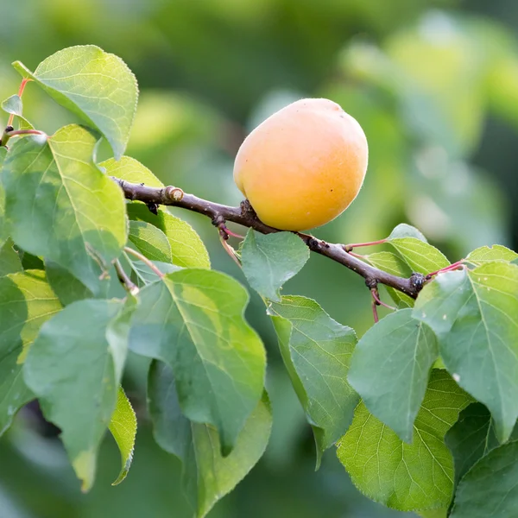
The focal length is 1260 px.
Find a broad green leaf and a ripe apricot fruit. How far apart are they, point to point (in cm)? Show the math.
Broad green leaf: at (80, 375), depth ≈ 37.8 cm
Ripe apricot fruit: at (303, 165), depth ≈ 44.7 cm
Gap across the image ≈ 9.8 cm
Depth gap = 44.7 - 37.8 = 6.9 cm
Straight-line distance = √(gap across the image² + depth gap²) = √(9.8² + 6.9²) = 12.0 cm
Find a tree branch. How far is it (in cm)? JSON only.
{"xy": [254, 223], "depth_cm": 46.7}
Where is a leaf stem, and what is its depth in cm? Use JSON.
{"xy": [144, 261], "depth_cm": 41.8}
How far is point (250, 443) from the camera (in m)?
0.413
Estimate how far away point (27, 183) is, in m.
0.415
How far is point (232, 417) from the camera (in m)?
0.393
